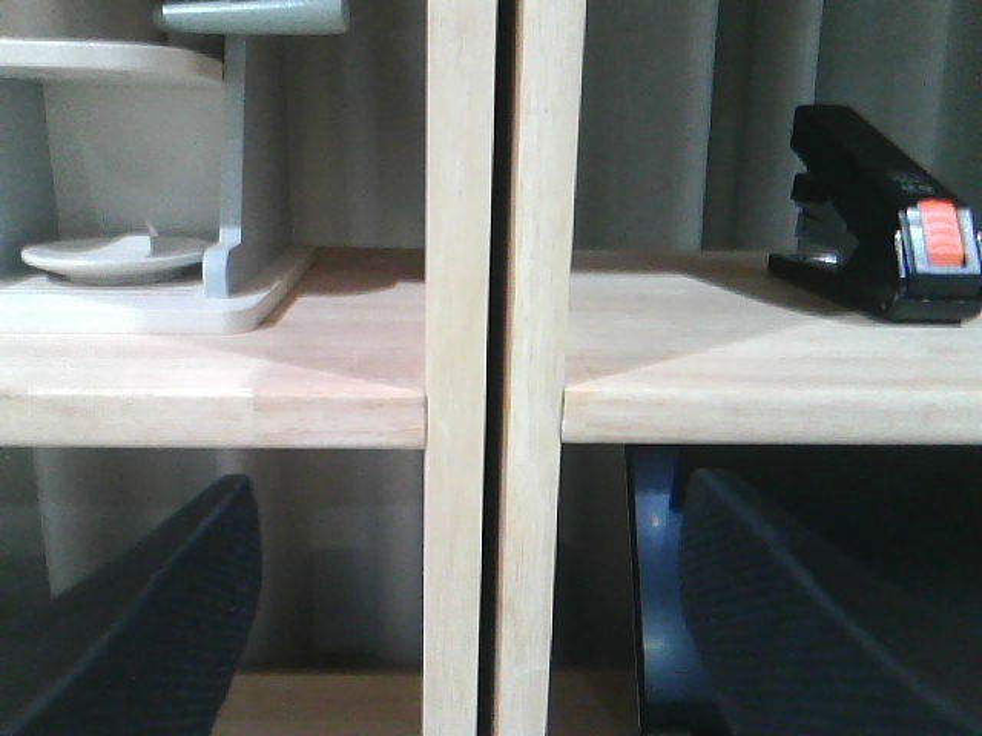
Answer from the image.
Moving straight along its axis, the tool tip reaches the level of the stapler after two hundred forty-two millimetres.
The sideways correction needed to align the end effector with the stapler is one hundred ninety-two millimetres to the right.
